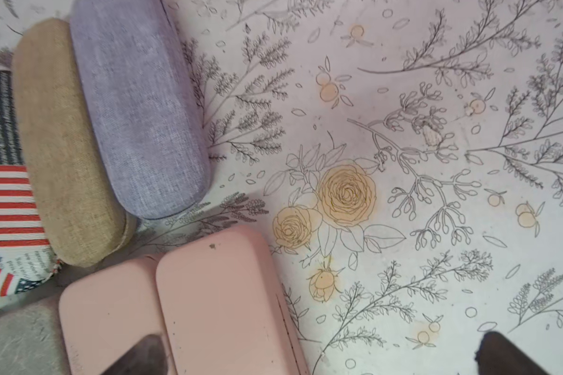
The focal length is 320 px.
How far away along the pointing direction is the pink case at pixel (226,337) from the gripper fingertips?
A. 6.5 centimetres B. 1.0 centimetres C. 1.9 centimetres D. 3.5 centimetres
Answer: A.
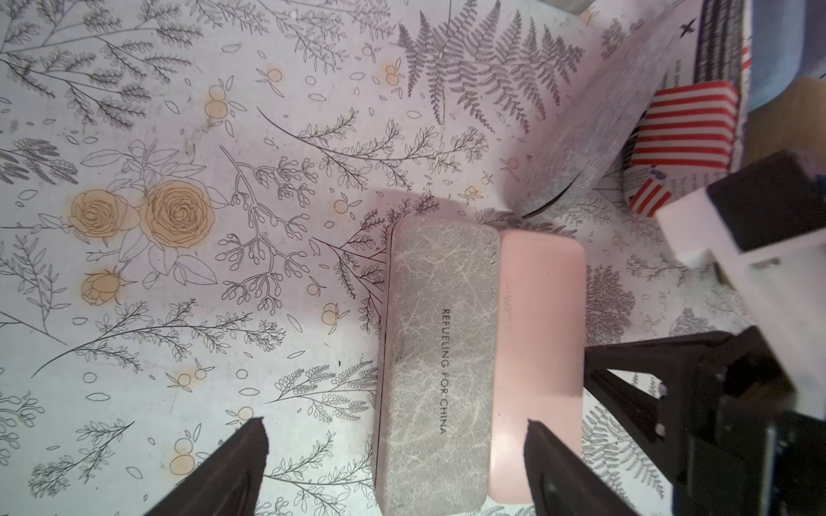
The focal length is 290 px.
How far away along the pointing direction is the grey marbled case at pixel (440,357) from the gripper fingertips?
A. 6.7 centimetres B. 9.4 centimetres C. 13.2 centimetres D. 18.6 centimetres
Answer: A.
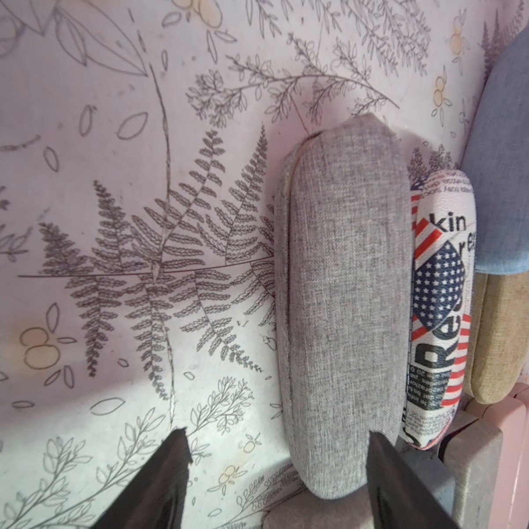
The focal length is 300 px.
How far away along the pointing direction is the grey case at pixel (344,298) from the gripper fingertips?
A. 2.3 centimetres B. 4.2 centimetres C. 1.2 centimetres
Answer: B.
